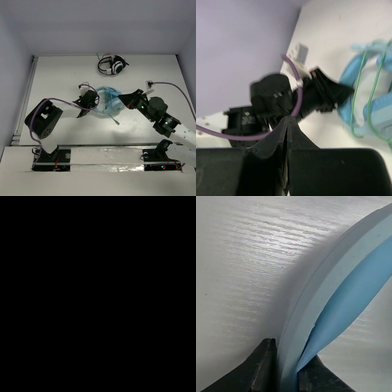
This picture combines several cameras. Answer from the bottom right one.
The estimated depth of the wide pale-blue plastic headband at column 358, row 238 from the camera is 4 inches.
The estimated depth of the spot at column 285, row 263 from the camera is 6 inches.
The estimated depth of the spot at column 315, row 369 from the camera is 4 inches.
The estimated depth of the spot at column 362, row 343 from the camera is 6 inches.
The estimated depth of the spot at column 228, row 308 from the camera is 6 inches.
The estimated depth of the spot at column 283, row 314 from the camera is 6 inches.
